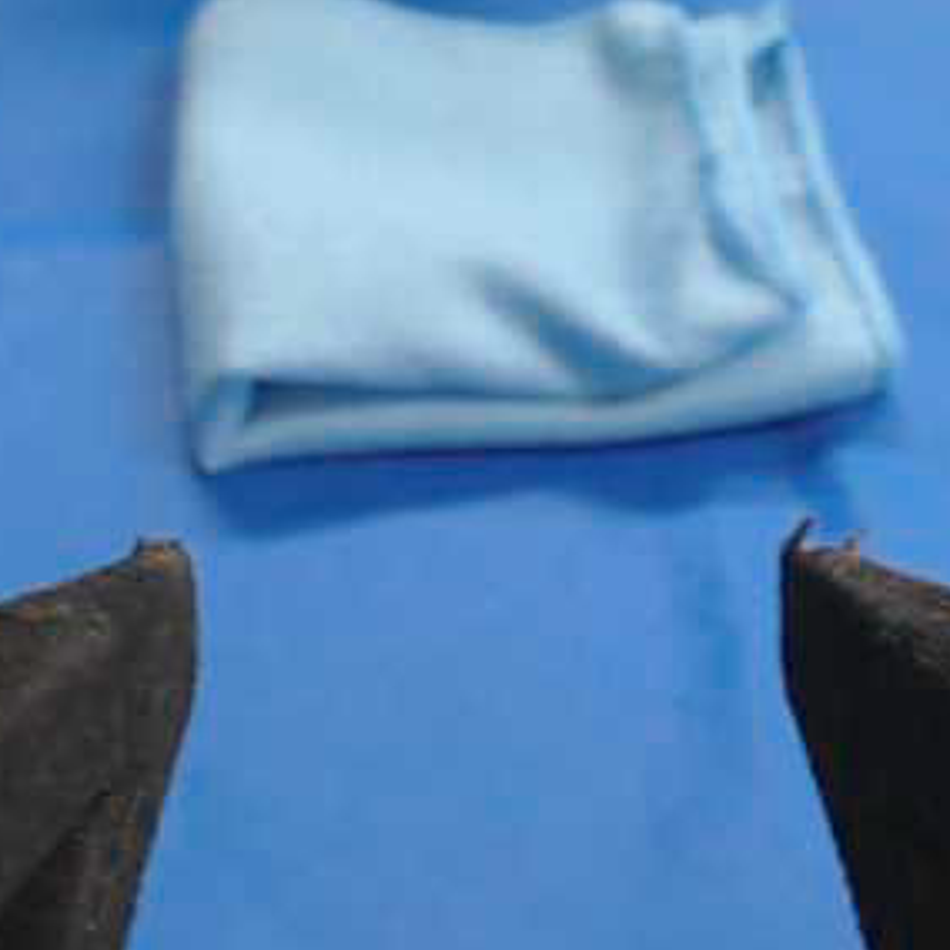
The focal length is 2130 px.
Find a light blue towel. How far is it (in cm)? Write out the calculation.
Location: (516, 225)
Endpoints: (172, 232), (839, 182)
Size in the image = sqrt((839 - 172)**2 + (232 - 182)**2) = 669 px
Actual size ~ 15.2 cm
Depth = focal length * actual size / size in the image = 2130 * 15.2 / 669 = 48.4 cm
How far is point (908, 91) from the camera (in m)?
0.533
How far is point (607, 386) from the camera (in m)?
0.435
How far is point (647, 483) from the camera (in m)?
0.432
